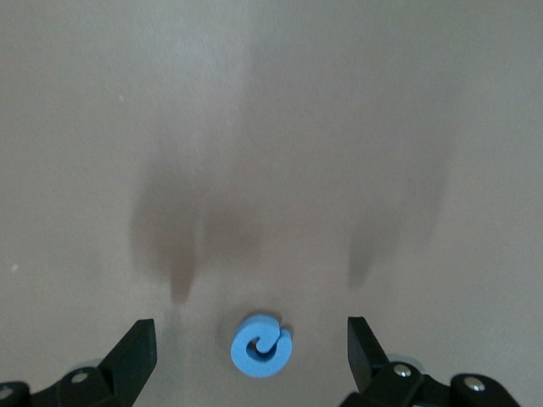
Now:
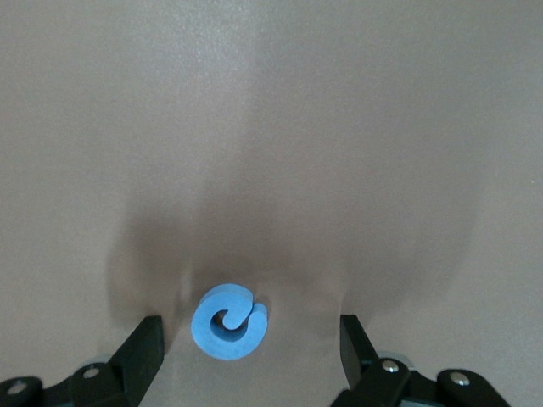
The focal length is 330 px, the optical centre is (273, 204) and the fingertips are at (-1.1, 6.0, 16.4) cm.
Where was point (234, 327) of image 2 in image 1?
[265, 351]
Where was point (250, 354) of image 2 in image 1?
[279, 371]
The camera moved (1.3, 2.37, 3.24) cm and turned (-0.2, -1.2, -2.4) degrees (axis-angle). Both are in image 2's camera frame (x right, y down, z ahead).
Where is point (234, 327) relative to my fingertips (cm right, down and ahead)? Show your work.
Match in image 1: (265, 351)
Lens distortion: small
Without the rotation = (265, 351) rotated by (0.2, 1.2, 2.4) degrees = (266, 349)
Shift in x = 266 - 234 = 32 px
Pixels from centre = 266 - 273 = -7 px
Depth = (focal length * move right - pixels from centre * move ahead) / shift = (330 * 1.3 - (-7) * 3.24) / 32 = (429 - (-22.68)) / 32 = 451.68 / 32 = 14.1 cm
Right of the camera = (x - centre x) * depth / focal length = (234 - 273) * 14.1 / 330 = -1.7 cm
Down from the camera = (y - centre y) * depth / focal length = (327 - 204) * 14.1 / 330 = 5.3 cm
Offset = (right, down, depth) - fingertips = (-1.7, 5.3, 14.1) - (-1.1, 6.0, 16.4) = (-0.6, -0.7, -2.3) cm
Would closing now pinch that exact spot? yes
